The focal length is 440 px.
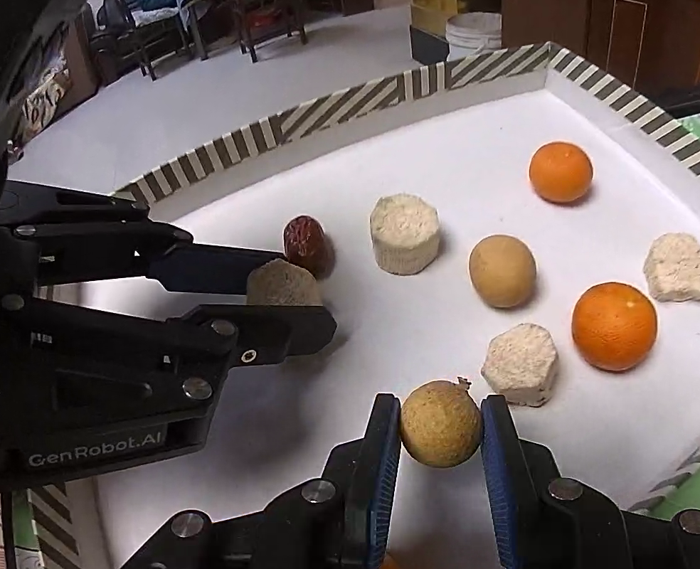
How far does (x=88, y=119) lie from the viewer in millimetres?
2890

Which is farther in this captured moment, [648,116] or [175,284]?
[648,116]

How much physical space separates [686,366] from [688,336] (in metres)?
0.01

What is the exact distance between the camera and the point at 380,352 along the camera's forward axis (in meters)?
0.16

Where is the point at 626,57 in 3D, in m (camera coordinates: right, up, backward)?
(0.812, 0.724, -1.018)

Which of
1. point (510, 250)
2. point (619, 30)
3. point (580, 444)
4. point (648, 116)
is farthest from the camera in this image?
point (619, 30)

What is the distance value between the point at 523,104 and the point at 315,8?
12.990 feet

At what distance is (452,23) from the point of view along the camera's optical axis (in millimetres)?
1622

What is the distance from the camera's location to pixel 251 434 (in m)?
0.15

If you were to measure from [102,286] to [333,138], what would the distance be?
153 millimetres

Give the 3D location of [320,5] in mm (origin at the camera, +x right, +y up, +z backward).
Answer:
(-377, 2444, -3305)

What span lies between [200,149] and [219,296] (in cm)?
7.5

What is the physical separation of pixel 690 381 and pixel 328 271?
15.8 centimetres

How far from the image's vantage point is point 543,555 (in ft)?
0.19

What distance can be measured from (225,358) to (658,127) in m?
0.23

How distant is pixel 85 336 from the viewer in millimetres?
94

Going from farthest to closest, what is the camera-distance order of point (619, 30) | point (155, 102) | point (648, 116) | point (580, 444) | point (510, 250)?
point (155, 102), point (619, 30), point (648, 116), point (510, 250), point (580, 444)

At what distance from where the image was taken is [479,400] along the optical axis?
143mm

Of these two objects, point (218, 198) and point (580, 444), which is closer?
point (580, 444)

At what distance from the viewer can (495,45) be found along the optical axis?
1.49 meters

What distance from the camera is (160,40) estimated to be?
121.95 inches

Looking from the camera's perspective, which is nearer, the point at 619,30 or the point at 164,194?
the point at 164,194

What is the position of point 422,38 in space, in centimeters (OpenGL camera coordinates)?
(32.6, 130.4, -203.7)
